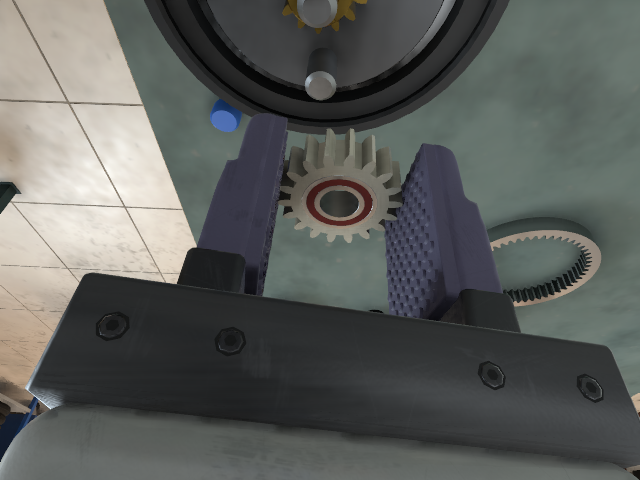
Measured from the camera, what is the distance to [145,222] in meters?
1.611

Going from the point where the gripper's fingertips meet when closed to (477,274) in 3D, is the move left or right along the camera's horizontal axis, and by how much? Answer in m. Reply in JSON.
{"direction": "right", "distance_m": 0.027}

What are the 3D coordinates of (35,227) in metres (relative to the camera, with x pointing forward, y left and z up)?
(1.677, 1.192, 0.052)

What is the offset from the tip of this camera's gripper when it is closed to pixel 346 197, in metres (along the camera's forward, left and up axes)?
(0.007, -0.002, -0.006)

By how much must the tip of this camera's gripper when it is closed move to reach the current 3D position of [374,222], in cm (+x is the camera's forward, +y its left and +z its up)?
(0.3, -1.1, -1.5)

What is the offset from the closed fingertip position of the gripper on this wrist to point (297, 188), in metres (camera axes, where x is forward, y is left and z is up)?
(-0.007, 0.014, -0.005)

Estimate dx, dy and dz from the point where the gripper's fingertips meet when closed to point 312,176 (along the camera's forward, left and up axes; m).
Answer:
(-0.011, 0.009, -0.002)

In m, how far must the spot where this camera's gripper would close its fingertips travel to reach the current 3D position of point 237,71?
0.078

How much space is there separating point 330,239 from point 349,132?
3.9 cm

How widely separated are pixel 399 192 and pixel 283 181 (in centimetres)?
3.7

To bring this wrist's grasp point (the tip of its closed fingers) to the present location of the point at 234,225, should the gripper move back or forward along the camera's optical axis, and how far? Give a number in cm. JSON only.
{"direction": "back", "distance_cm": 4.5}

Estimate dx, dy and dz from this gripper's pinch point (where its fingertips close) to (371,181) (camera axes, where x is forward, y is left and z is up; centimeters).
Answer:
(-1.1, -0.8, -0.3)

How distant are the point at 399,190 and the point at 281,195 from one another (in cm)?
3.7

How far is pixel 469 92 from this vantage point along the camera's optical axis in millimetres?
244

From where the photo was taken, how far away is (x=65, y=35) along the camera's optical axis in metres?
1.040

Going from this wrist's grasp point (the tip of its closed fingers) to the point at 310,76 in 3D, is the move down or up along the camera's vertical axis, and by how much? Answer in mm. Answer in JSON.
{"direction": "up", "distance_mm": 41}

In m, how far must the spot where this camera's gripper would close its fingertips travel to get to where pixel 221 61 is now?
0.082

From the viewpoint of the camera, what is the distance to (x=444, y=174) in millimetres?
108

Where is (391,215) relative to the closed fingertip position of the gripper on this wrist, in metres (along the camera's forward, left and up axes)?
(0.000, -0.016, -0.012)

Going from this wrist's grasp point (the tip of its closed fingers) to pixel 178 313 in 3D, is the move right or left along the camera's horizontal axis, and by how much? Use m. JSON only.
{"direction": "left", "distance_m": 0.030}
